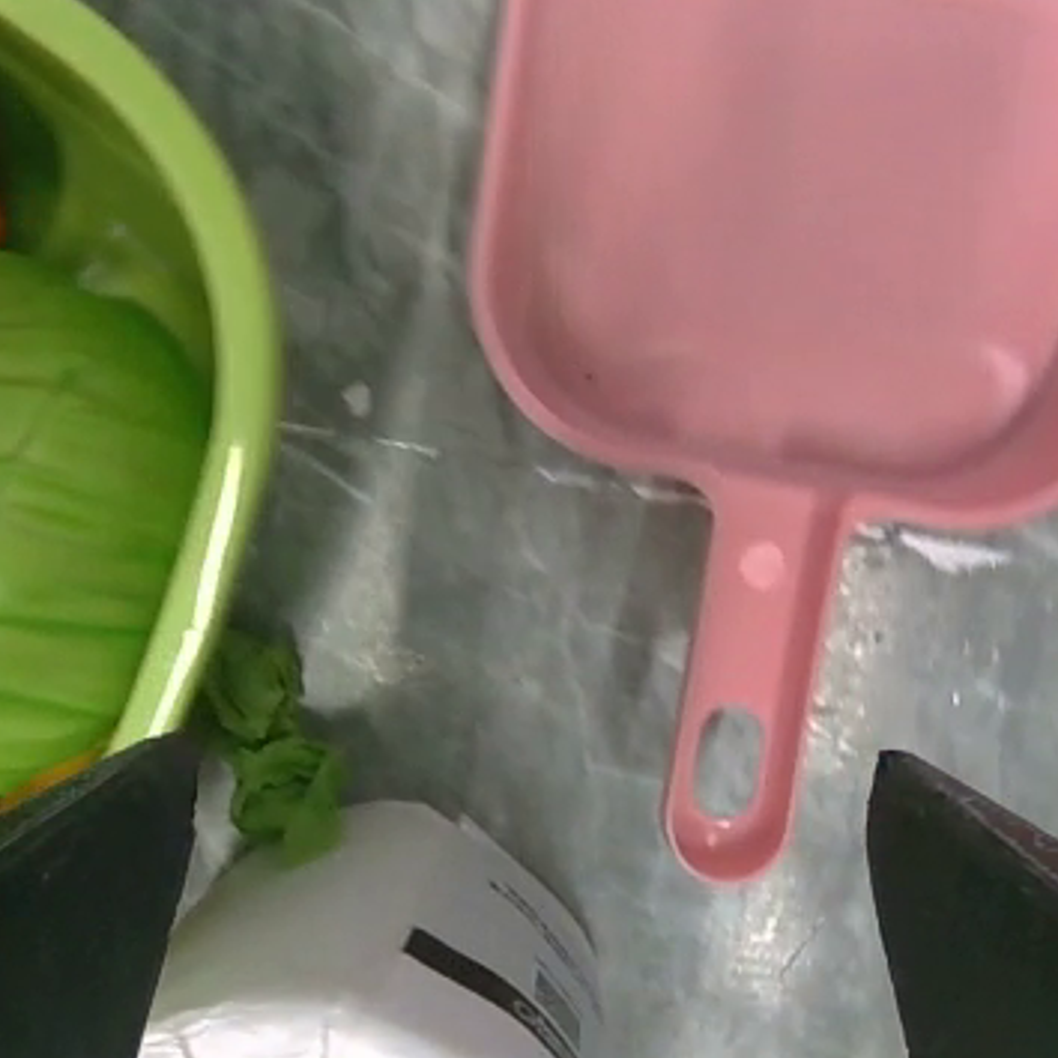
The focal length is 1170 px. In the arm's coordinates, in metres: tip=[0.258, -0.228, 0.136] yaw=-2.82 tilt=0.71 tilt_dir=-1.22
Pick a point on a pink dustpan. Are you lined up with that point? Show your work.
Pink dustpan: pixel (835, 189)
Going straight down, the gripper lands at: (568, 622)
Error right in the picture ≈ 0.057 m
Error up in the picture ≈ 0.096 m
Picture right, in the arm's axes = (cos(yaw), sin(yaw)) = (cos(-2.82), sin(-2.82)) = (-0.949, -0.316)
Picture up, in the arm's axes = (-sin(yaw), cos(yaw)) = (0.316, -0.949)
Move = error right × picture right + error up × picture up = 0.057 × (-0.949, -0.316) + 0.096 × (0.316, -0.949) = (-0.024, -0.109) m
New position = tip + move = (0.258, -0.228) + (-0.024, -0.109) = (0.234, -0.337) m
Length of the move = √((-0.024)² + (-0.109)²) = 0.112 m
Lined up (within 0.02 m)? 0.112 ≥ 0.02, so no
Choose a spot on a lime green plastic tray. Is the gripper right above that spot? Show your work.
Lime green plastic tray: pixel (124, 213)
Going straight down, the gripper lands at: (568, 622)
Error right in the picture ≈ -0.097 m
Error up in the picture ≈ 0.089 m
Picture right, in the arm's axes = (cos(yaw), sin(yaw)) = (cos(-2.82), sin(-2.82)) = (-0.949, -0.316)
Picture up, in the arm's axes = (-sin(yaw), cos(yaw)) = (0.316, -0.949)
Move = error right × picture right + error up × picture up = -0.097 × (-0.949, -0.316) + 0.089 × (0.316, -0.949) = (0.120, -0.054) m
New position = tip + move = (0.258, -0.228) + (0.120, -0.054) = (0.378, -0.282) m
Length of the move = √(0.120² + (-0.054)²) = 0.132 m
Lined up (within 0.02 m)? 0.132 ≥ 0.02, so no
